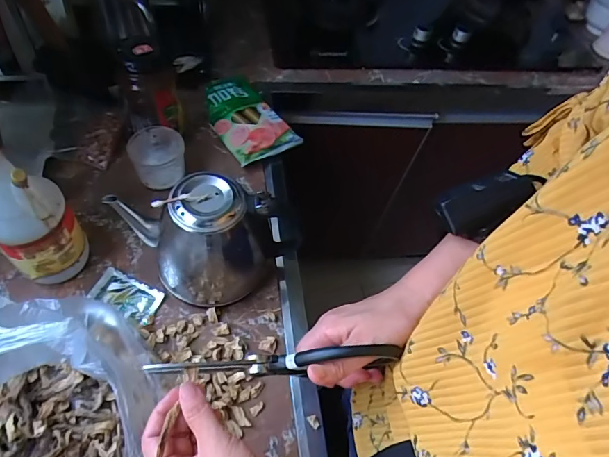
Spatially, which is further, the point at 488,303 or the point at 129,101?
the point at 129,101

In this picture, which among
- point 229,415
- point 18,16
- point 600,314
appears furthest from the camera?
point 18,16

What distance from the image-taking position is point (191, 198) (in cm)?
42.8

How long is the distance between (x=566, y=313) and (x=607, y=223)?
0.047 metres

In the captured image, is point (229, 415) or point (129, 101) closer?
point (229, 415)

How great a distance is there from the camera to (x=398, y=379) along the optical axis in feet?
1.016

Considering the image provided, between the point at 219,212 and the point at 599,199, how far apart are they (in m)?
0.318

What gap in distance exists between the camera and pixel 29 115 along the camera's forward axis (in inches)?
24.56

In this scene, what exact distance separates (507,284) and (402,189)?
2.729ft

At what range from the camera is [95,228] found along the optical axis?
0.553 m

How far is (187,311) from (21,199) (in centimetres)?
22.8

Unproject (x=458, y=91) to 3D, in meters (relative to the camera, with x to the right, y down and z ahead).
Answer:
(0.313, -0.282, 0.872)

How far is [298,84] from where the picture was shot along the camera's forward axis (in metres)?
0.788

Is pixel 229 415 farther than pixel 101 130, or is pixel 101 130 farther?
pixel 101 130

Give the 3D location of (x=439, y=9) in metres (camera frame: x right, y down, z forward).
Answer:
(0.352, -0.578, 1.114)

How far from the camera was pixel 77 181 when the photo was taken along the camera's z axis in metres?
0.597

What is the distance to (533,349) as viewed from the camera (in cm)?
22.4

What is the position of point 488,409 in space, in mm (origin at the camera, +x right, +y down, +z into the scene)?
(109, 108, 256)

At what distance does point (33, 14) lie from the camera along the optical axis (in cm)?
56.5

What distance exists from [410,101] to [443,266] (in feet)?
1.972

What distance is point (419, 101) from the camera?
2.843ft

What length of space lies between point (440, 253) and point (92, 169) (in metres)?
0.520

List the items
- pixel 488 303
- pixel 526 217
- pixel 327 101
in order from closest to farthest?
pixel 526 217 → pixel 488 303 → pixel 327 101
